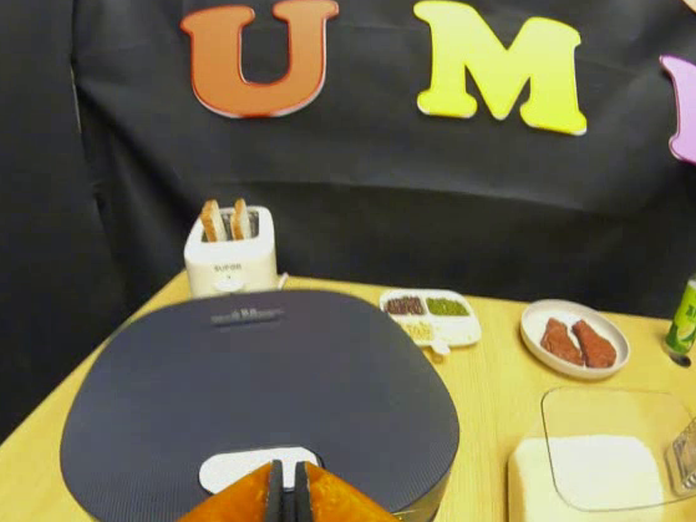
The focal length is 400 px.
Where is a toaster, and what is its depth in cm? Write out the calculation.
Location: (229, 253)
Endpoints: (184, 256), (274, 246)
Span in pixels = sqrt((274 - 184)**2 + (256 - 246)**2) = 91 px
Physical span ~ 12.1 cm
Distance = focal length * physical span / span in pixels = 400 * 12.1 / 91 = 53.2 cm
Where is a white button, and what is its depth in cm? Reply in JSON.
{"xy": [228, 471], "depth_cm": 15.1}
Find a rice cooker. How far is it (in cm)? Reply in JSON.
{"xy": [260, 390], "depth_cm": 19.9}
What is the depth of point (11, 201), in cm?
60.9
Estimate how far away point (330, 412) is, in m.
0.184
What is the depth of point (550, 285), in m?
0.762
